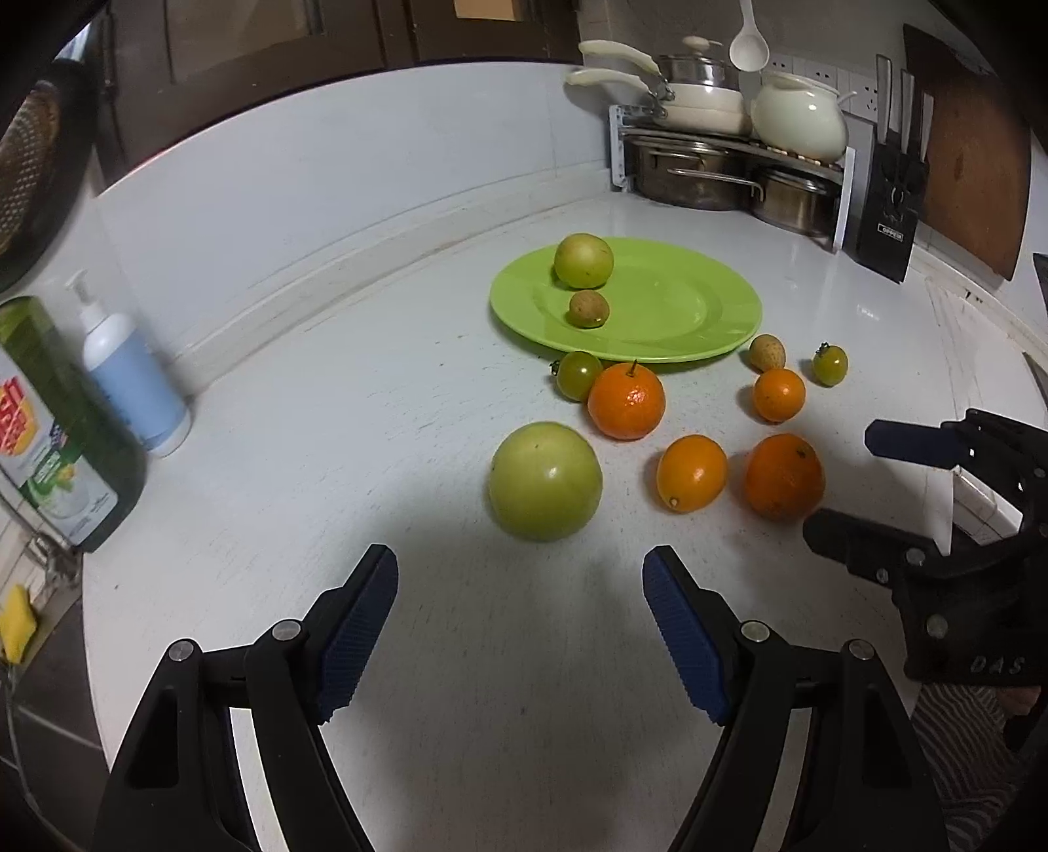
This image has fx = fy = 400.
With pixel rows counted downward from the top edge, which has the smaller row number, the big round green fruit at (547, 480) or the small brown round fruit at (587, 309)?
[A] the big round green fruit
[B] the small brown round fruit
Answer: [B]
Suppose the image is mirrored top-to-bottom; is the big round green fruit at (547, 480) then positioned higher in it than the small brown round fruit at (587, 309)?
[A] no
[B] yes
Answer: [B]
